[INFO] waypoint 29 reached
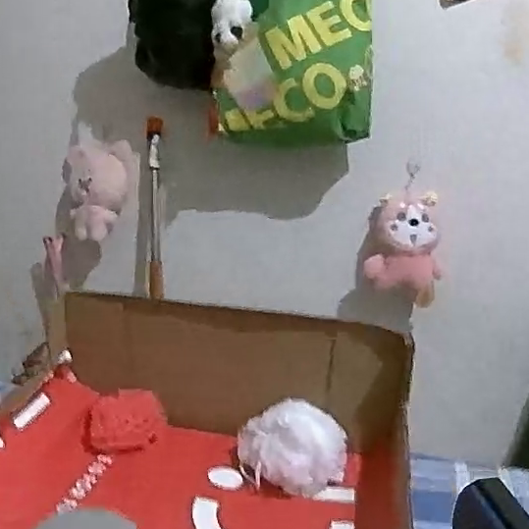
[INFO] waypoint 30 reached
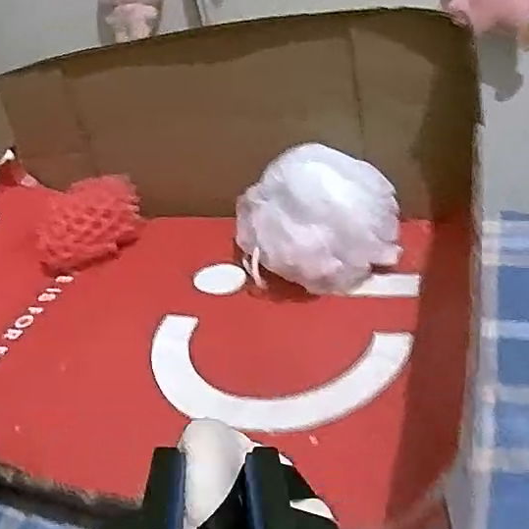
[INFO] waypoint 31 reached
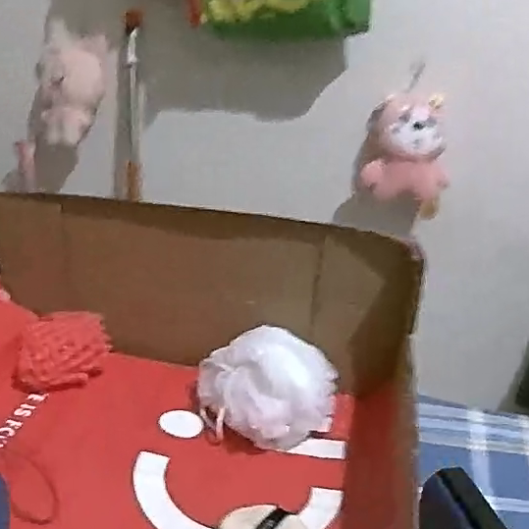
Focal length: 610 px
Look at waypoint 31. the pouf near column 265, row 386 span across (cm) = 10.5
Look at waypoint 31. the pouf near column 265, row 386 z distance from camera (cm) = 40.7
